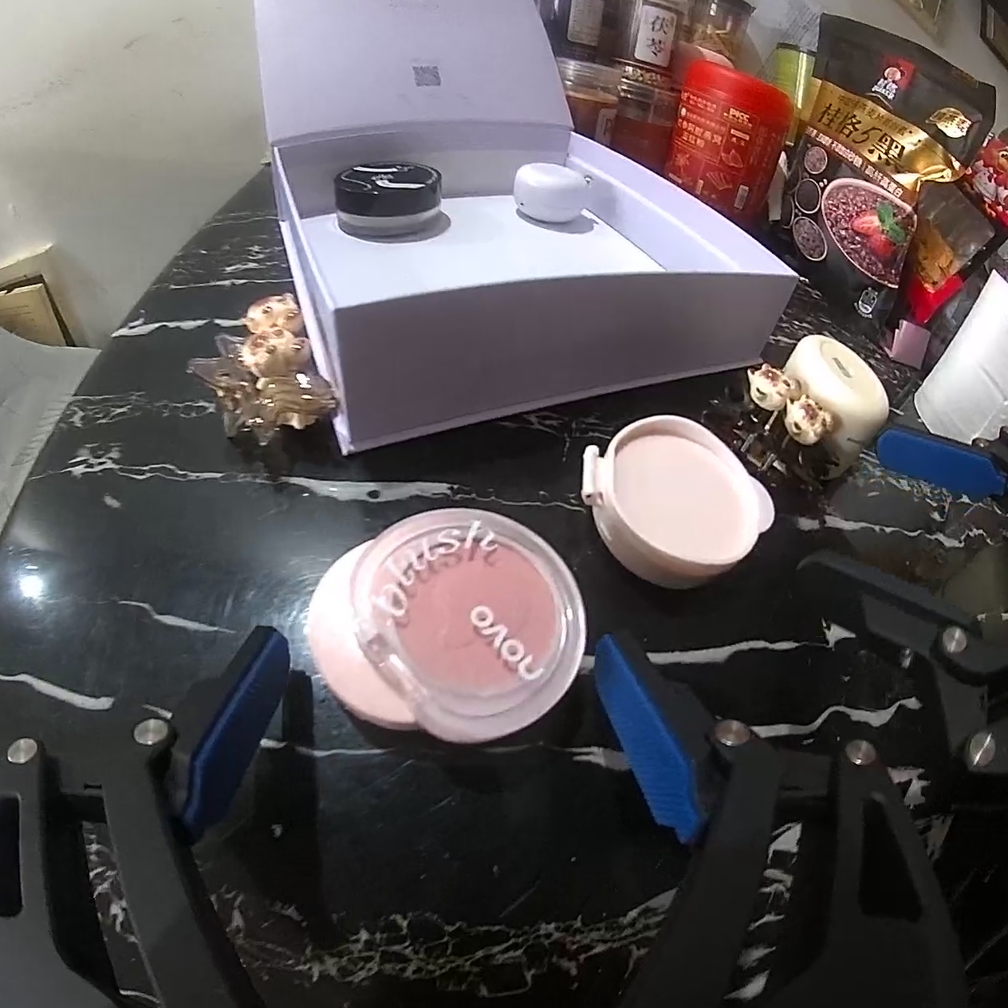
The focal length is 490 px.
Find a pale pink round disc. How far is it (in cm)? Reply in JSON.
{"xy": [350, 675], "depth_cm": 10.1}
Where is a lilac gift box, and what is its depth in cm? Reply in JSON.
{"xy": [497, 315], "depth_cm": 14.4}
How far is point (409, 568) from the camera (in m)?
0.111
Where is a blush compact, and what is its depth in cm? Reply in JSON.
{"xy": [448, 624], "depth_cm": 10.5}
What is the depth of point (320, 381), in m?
0.153
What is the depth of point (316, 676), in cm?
12.6
